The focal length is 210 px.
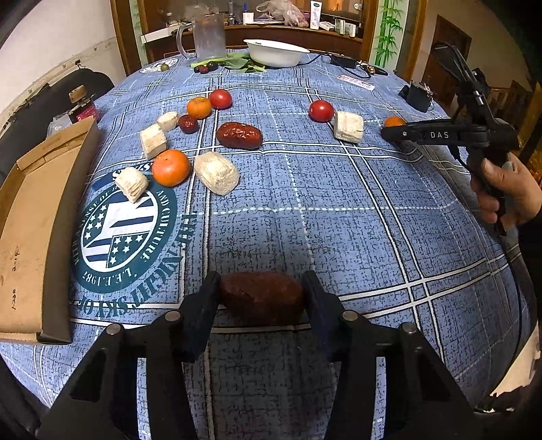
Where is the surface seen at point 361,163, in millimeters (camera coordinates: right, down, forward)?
(103, -60, 191)

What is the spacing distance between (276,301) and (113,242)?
0.447 feet

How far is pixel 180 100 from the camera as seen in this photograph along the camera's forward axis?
26.5 cm

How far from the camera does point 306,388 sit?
0.084 metres

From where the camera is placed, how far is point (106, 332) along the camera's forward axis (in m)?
0.057

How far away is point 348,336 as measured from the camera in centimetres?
6.6

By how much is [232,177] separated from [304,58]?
0.522 metres

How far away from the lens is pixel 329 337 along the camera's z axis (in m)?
0.068

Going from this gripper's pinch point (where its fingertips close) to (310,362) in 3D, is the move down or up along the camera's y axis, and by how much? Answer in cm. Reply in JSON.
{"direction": "down", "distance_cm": 4.3}

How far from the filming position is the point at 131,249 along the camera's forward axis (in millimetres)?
136

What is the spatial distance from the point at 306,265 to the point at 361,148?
160mm

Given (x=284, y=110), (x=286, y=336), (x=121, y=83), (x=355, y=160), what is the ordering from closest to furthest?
1. (x=286, y=336)
2. (x=355, y=160)
3. (x=284, y=110)
4. (x=121, y=83)

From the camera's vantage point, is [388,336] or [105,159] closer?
[388,336]

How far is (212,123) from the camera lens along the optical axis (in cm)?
22.9

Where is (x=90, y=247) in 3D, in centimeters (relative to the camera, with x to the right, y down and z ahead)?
(-14.7, 2.2, 13.4)

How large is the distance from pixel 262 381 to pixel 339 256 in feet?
0.307

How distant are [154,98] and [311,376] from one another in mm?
418

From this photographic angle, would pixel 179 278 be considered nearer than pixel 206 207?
Yes

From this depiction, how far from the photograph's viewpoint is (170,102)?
0.870ft

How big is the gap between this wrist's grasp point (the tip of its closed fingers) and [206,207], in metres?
0.068

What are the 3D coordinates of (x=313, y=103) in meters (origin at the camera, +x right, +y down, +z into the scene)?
(0.065, -0.148, 0.225)

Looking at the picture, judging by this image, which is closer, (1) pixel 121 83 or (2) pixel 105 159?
(2) pixel 105 159

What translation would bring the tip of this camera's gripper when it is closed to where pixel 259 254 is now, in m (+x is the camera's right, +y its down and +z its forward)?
(-0.001, -0.013, 0.004)

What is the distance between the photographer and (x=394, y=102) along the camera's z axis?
1.022ft

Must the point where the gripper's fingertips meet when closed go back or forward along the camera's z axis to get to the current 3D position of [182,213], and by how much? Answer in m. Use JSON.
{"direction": "forward", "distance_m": 0.023}

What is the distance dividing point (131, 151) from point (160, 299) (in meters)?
0.182

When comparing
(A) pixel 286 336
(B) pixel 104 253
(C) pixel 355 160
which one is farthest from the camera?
(C) pixel 355 160
